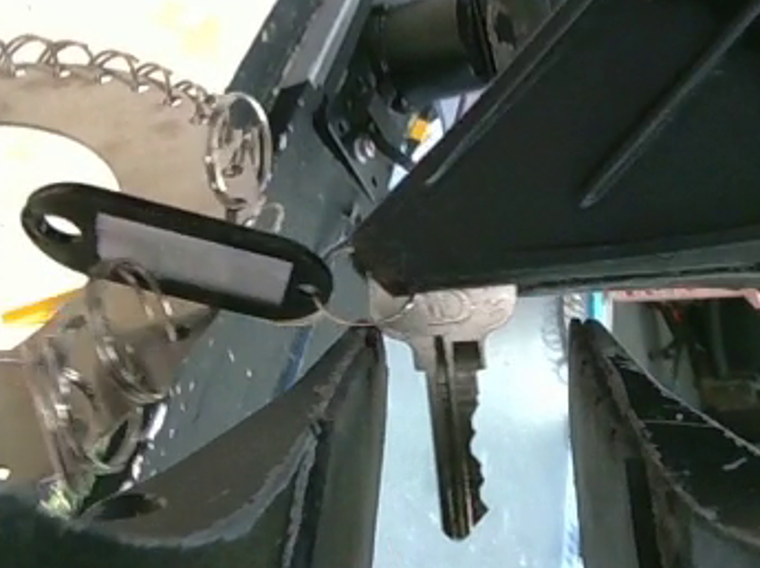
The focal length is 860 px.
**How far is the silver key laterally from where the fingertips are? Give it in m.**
Something like 0.005 m left.

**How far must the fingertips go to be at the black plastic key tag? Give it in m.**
Something like 0.047 m.

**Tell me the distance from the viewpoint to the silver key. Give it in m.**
Depth: 0.142 m.

